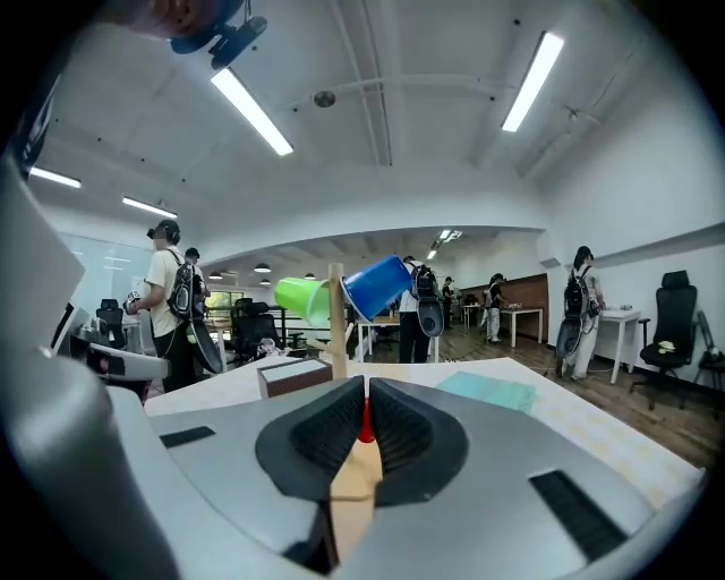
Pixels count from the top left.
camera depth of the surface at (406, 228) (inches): 110
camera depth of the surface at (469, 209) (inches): 102
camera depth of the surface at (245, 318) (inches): 81
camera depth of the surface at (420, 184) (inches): 107
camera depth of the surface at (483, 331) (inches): 167
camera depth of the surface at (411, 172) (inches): 107
